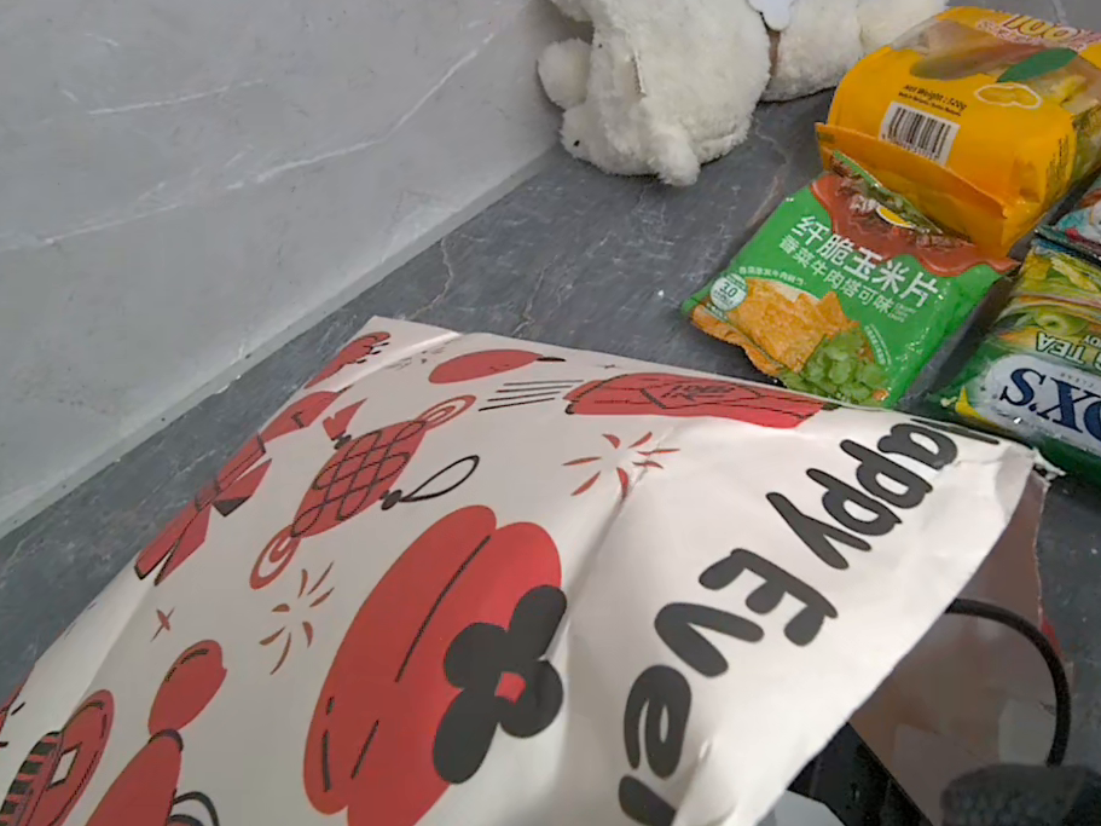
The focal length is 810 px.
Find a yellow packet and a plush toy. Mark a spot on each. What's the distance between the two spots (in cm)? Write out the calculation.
Yellow packet: at (995, 104), depth ~ 45.9 cm
Plush toy: at (712, 34), depth ~ 51.5 cm
Gap in the image plane ~ 16.9 cm
Depth gap = 51.5 - 45.9 = 5.6 cm
Straight-line distance = sqrt(gap in the image plane**2 + depth gap**2) = sqrt(16.9**2 + 5.6**2) = 17.8 cm
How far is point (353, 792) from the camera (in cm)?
12.9
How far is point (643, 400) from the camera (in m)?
0.161
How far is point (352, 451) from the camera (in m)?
0.195
